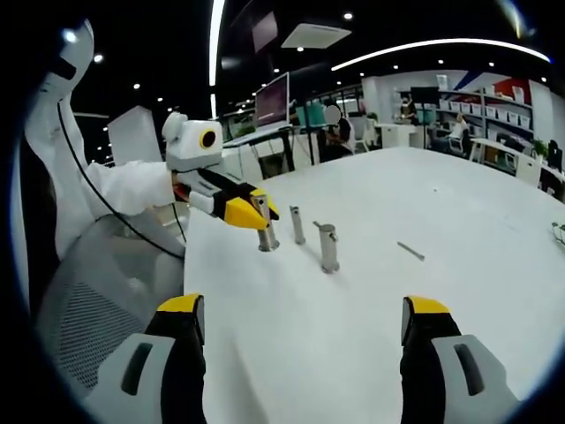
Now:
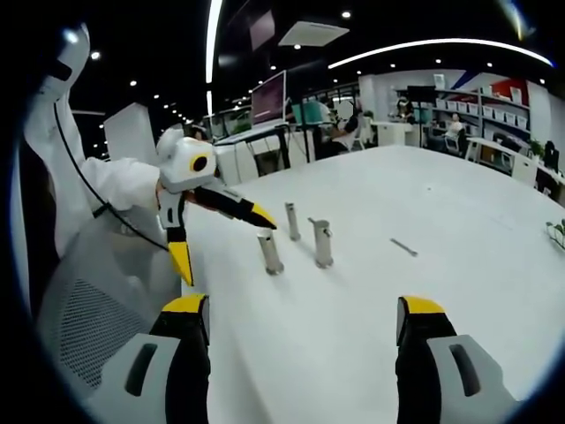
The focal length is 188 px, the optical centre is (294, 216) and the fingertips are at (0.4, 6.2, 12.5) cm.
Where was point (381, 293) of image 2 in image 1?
[387, 298]
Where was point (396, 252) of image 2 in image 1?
[403, 255]
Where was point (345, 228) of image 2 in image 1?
[350, 232]
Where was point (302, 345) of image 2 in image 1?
[305, 350]
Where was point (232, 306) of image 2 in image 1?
[235, 309]
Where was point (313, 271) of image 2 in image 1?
[319, 276]
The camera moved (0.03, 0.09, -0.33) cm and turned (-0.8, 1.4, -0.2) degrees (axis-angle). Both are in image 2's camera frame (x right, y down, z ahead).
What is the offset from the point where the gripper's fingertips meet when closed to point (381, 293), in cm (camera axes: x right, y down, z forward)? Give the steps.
Match in image 1: (387, 298)
Lens distortion: too large to triangulate
Depth by eye ≈ 19.2 cm
Right of the camera ≈ 10.3 cm
Down from the camera ≈ 9.2 cm
From the fingertips = (right, down, depth) - fingertips = (10.3, 9.2, 19.2) - (0.4, 6.2, 12.5) = (9.9, 3.0, 6.7) cm
Is that point where the fingertips would close? no
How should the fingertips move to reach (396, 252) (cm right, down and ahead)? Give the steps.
Match in image 1: (403, 255)
Lens distortion: too large to triangulate
Depth by eye ≈ 24.6 cm
Right of the camera ≈ 15.1 cm
Down from the camera ≈ 5.3 cm
From the fingertips = (right, down, depth) - fingertips = (15.1, 5.3, 24.6) - (0.4, 6.2, 12.5) = (14.7, -0.9, 12.1) cm
Is that point where the fingertips would close? no
